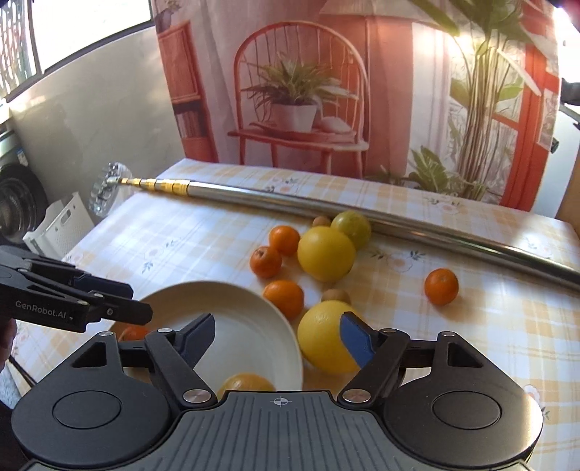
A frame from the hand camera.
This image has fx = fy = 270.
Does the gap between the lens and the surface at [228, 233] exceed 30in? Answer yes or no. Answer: no
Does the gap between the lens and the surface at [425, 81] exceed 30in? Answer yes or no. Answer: no
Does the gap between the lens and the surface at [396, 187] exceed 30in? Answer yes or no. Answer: no
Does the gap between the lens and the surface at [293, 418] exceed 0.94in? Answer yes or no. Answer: yes
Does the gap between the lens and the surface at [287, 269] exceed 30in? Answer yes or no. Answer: no
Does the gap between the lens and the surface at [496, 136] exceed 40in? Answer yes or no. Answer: no
